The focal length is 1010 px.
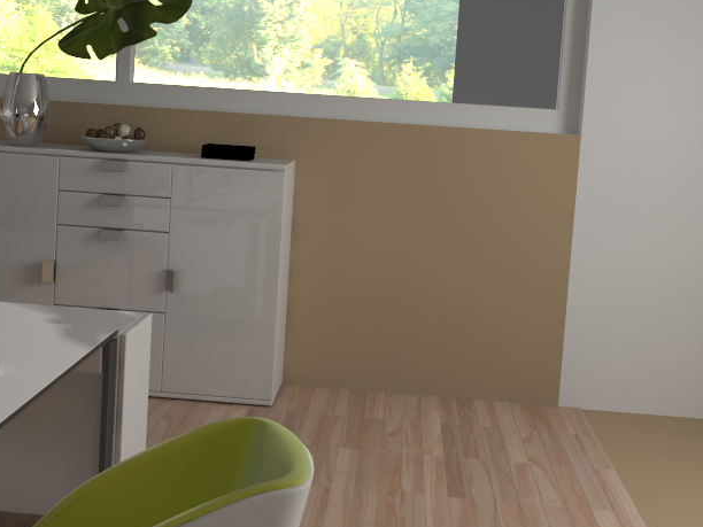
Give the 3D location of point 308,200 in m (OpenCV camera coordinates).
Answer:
(-0.21, -0.30, 4.83)

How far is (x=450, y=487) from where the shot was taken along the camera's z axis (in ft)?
12.6

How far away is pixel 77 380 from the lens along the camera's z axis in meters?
3.06

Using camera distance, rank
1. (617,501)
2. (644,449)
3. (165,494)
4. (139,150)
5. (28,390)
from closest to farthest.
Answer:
(165,494)
(28,390)
(617,501)
(644,449)
(139,150)

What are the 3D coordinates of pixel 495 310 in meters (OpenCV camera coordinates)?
(0.69, 0.22, 4.86)

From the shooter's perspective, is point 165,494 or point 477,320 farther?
point 477,320

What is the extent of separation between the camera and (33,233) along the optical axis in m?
4.54

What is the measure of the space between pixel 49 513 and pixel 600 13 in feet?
11.8

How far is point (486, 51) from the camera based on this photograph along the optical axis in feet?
15.6

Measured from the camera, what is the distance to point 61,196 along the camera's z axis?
4.51m

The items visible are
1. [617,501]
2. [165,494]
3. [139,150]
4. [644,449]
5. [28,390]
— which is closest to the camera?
[165,494]

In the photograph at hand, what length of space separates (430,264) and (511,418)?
2.63ft

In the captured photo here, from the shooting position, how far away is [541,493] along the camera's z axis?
3.83m

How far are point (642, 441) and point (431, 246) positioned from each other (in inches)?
50.5

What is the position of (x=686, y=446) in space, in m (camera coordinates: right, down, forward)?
(1.46, 0.79, 4.48)

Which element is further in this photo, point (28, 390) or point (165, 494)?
point (28, 390)

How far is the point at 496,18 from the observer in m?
4.74

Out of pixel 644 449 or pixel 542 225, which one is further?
pixel 542 225

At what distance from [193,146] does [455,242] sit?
133 cm

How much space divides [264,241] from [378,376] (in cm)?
94

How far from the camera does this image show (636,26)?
4600mm

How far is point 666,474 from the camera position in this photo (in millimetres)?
4121

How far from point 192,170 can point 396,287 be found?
114cm
